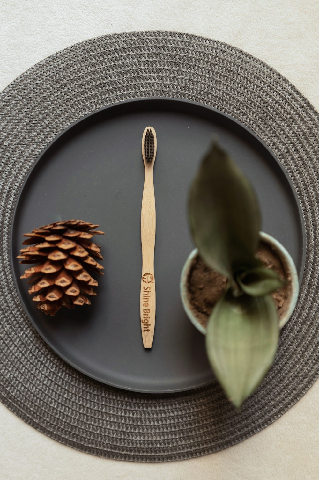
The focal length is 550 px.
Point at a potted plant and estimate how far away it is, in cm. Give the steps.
Position in the image: (234, 277)
Opposite edges: (213, 142), (249, 394)
Size in pixels = √((249 − 213)² + (394 − 142)²) = 255 px
Physical size ≈ 17.0 cm
Distance from the camera = focal length × physical size ÷ size in pixels = 550 × 17.0 ÷ 255 = 36.7 cm
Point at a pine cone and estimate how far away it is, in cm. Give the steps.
Position in the image: (62, 264)
Opposite edges: (52, 316), (70, 220)
Size in pixels = √((70 − 52)² + (316 − 220)²) = 98 px
Physical size ≈ 8.0 cm
Distance from the camera = focal length × physical size ÷ size in pixels = 550 × 8.0 ÷ 98 = 44.9 cm
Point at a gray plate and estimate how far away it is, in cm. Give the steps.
Position in the image: (114, 204)
Opposite edges: (105, 381), (174, 101)
Size in pixels = √((174 − 105)² + (381 − 101)²) = 288 px
Physical size ≈ 25.5 cm
Distance from the camera = focal length × physical size ÷ size in pixels = 550 × 25.5 ÷ 288 = 48.7 cm
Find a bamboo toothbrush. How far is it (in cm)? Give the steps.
Position in the image: (148, 238)
Opposite edges: (148, 347), (150, 127)
Size in pixels = √((150 − 148)² + (347 − 127)²) = 220 px
Physical size ≈ 19.2 cm
Distance from the camera = focal length × physical size ÷ size in pixels = 550 × 19.2 ÷ 220 = 48.0 cm
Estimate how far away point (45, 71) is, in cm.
49.9
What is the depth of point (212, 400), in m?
0.471
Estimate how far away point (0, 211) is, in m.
0.486
